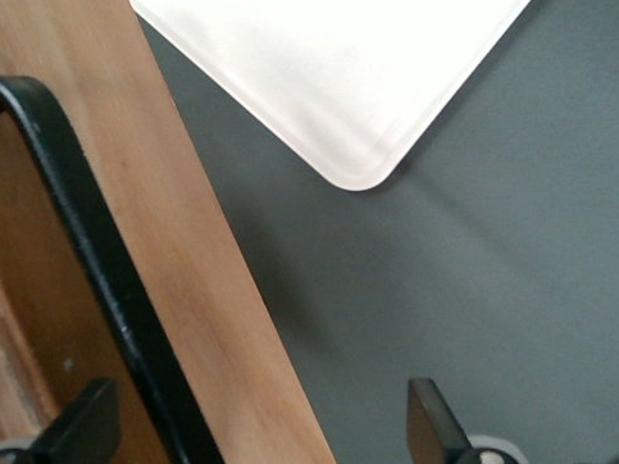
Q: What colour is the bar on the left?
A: The bar is black.
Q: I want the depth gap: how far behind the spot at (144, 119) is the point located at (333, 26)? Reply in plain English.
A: The point located at (333, 26) sits 5.2 inches further back.
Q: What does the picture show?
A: A robot gripper's dark fingers are over a grey surface, with a white round-cornered object at the top and a wooden piece with a black bar on the left.
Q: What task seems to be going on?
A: The gripper seems to be moving over the grey surface near a wooden piece, but it isn't clear what the task is.
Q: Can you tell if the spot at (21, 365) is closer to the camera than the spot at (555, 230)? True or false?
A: True
